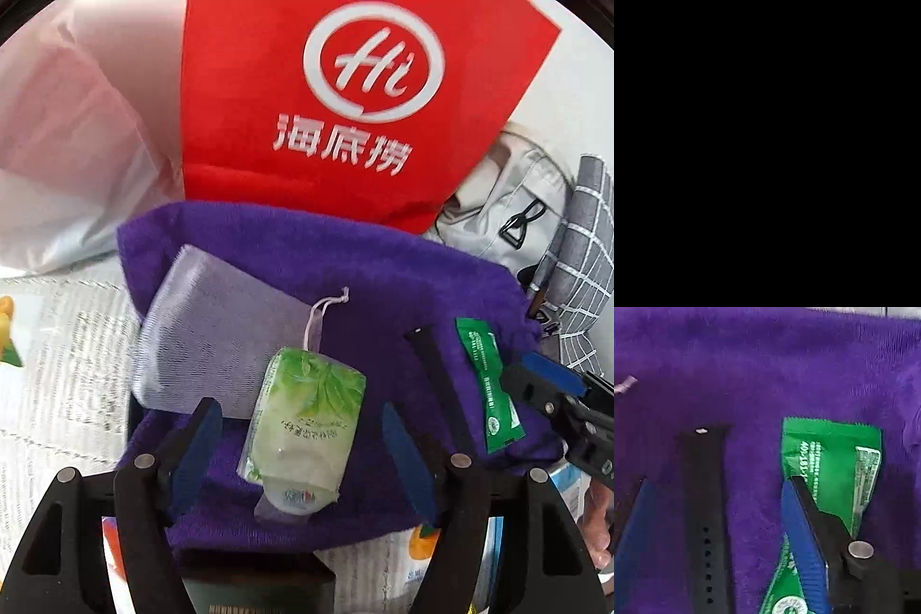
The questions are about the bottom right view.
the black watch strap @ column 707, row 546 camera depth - 0.171m
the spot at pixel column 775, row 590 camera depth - 0.158m
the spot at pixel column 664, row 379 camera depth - 0.212m
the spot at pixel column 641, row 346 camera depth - 0.214m
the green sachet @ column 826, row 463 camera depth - 0.173m
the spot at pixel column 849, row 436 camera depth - 0.178m
